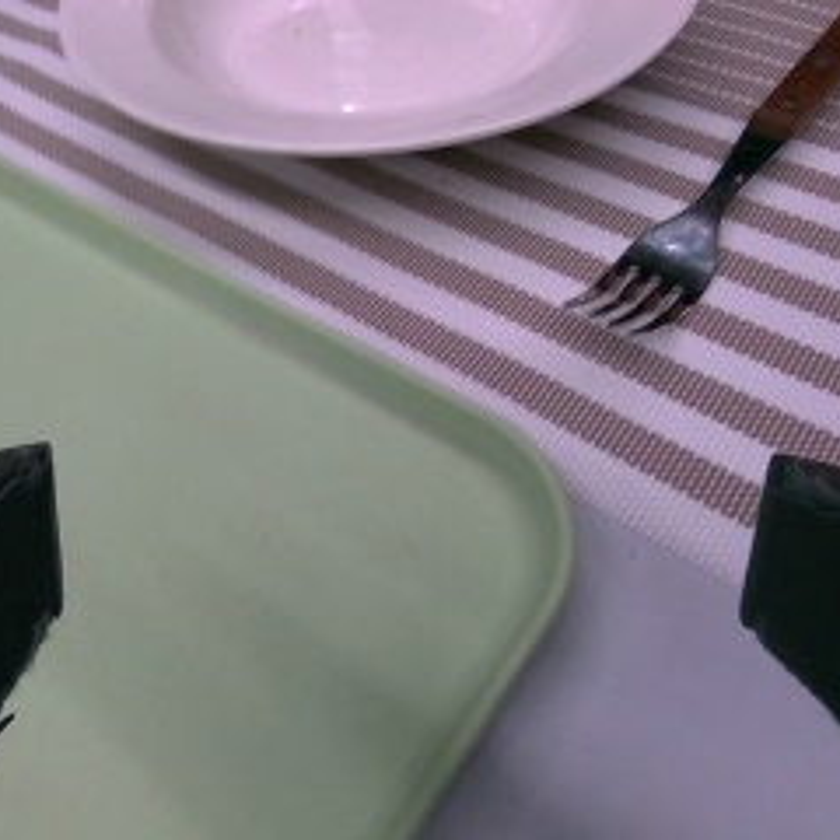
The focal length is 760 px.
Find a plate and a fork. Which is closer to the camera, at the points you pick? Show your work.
Plate: at (292, 78), depth ≈ 26.7 cm
Fork: at (652, 285), depth ≈ 20.5 cm
Comparison: 20.5 < 26.7
Closer to the camera: fork
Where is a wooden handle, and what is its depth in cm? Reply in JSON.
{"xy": [806, 92], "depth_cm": 22.8}
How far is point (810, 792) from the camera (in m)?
0.135
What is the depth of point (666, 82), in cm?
25.7
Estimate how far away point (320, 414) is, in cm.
18.9
